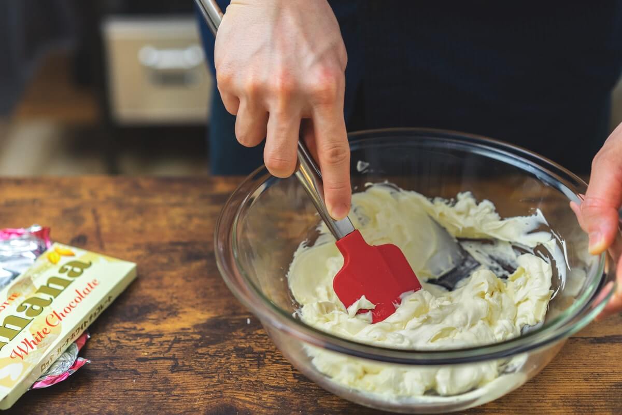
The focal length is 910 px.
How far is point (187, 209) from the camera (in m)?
0.74
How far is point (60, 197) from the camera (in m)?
0.75
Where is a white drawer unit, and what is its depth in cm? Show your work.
Position in the image: (156, 71)
Endpoints: (121, 17), (189, 123)
Apparent size = √((189 - 121)² + (123 - 17)²) = 126 px
True size ≈ 18.1 cm
Distance from the camera = focal length × true size / apparent size = 910 × 18.1 / 126 = 130.7 cm
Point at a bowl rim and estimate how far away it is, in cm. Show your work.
Position in the image: (410, 355)
Endpoints: (217, 262), (609, 259)
Apparent size = √((609 - 217)² + (262 - 259)²) = 392 px
True size ≈ 23.7 cm
Distance from the camera = focal length × true size / apparent size = 910 × 23.7 / 392 = 55.0 cm
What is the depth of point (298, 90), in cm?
55.4
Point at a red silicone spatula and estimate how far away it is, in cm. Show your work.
Position in the image: (358, 255)
Endpoints: (298, 146), (395, 308)
Apparent size = √((395 - 298)² + (308 - 146)²) = 189 px
True size ≈ 13.0 cm
Distance from the camera = focal length × true size / apparent size = 910 × 13.0 / 189 = 62.6 cm
